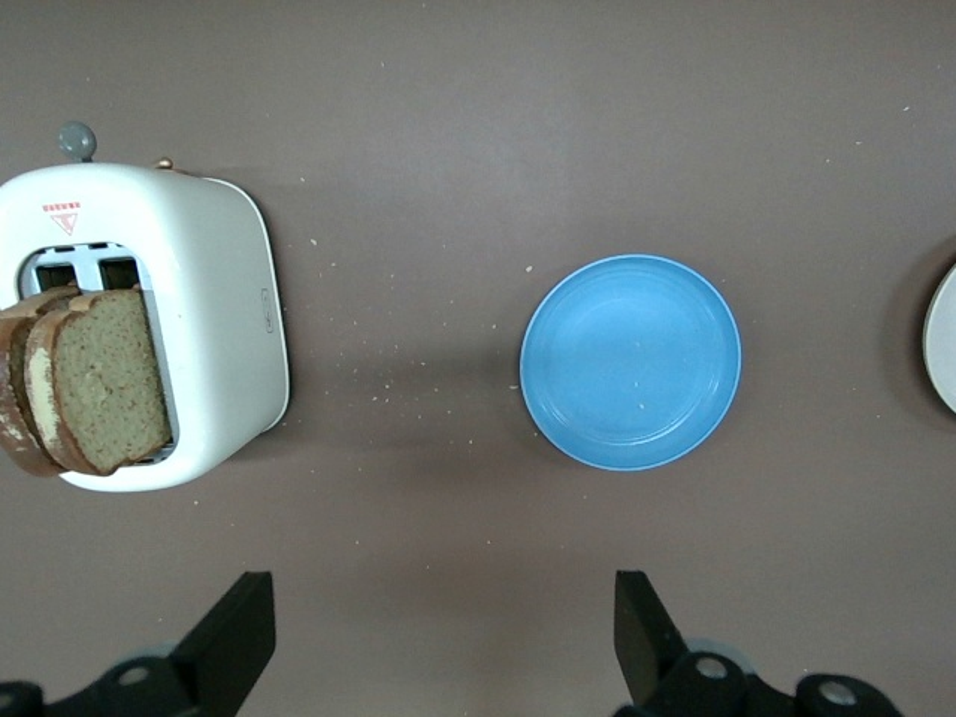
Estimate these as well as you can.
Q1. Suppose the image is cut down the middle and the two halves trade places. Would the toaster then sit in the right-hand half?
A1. Yes.

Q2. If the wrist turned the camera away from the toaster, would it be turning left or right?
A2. Right.

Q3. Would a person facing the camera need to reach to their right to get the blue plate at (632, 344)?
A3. No.

